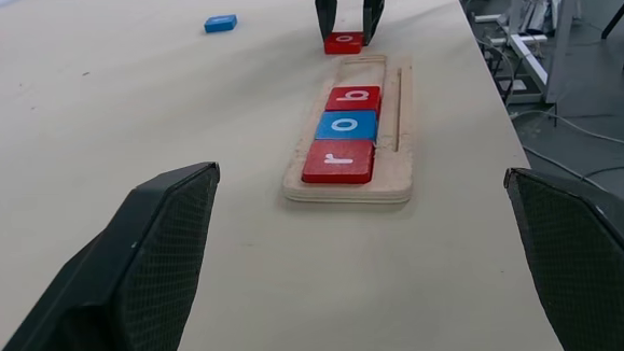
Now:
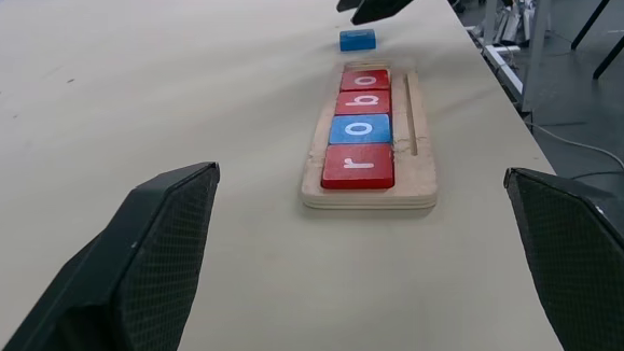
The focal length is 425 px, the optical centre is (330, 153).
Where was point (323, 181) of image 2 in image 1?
[304, 175]
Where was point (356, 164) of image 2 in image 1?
[336, 159]
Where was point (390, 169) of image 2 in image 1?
[368, 165]
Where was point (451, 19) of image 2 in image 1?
[454, 13]
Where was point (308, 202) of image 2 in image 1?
[290, 196]
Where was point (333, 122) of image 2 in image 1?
[322, 117]
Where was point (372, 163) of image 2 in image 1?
[352, 158]
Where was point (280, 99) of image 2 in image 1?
[278, 94]
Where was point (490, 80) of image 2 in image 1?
[485, 76]
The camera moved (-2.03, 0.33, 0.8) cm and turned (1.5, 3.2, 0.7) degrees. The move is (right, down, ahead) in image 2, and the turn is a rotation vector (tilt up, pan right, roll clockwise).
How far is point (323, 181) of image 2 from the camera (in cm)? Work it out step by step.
In image 1: (304, 175)
Lens distortion: small
Corrected for the turn = (304, 175) rotated by (-1.5, -3.2, -0.7) degrees = (280, 187)
Shift in x = 280 - 323 = -43 px
Pixels from centre = 280 - 330 = -50 px
Depth = (focal length * move right - pixels from centre * move ahead) / shift = (425 * (-2.03) - (-50) * 0.8) / (-43) = (-862.75 - (-40)) / (-43) = -822.75 / (-43) = 19.1 cm
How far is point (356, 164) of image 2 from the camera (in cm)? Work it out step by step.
In image 1: (336, 159)
Lens distortion: small
Corrected for the turn = (336, 159) rotated by (-1.5, -3.2, -0.7) degrees = (312, 170)
Shift in x = 312 - 356 = -44 px
Pixels from centre = 312 - 330 = -18 px
Depth = (focal length * move right - pixels from centre * move ahead) / shift = (425 * (-2.03) - (-18) * 0.8) / (-44) = (-862.75 - (-14.4)) / (-44) = -848.35 / (-44) = 19.3 cm
